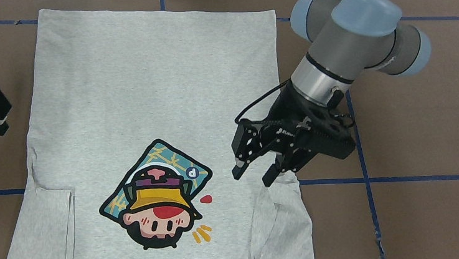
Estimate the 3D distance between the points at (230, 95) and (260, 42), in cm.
15.6
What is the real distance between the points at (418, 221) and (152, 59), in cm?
63.2
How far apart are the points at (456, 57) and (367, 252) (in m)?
0.533
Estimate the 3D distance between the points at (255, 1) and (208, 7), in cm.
11.7
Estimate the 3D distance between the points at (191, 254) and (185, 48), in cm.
44.7
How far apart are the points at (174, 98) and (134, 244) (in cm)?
31.3
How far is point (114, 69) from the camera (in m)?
0.933
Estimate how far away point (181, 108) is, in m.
0.904
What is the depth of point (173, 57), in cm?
95.9
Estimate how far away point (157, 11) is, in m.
1.012
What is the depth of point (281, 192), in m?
0.814
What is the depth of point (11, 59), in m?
0.933
